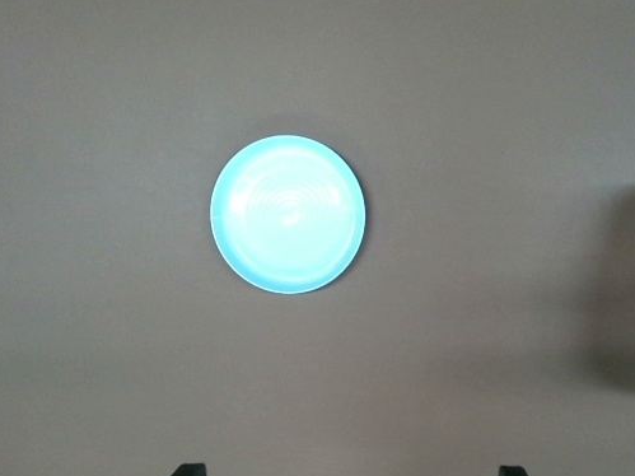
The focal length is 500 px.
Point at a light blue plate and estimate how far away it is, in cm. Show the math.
Location: (286, 206)
Endpoints: (287, 135), (287, 293)
Size in the image = 293 - 135 = 158 px
Actual size ≈ 18.5 cm
Depth = focal length * actual size / size in the image = 500 * 18.5 / 158 = 58.5 cm
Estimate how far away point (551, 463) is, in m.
0.64
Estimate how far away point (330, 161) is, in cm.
57.8
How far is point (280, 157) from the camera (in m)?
0.58
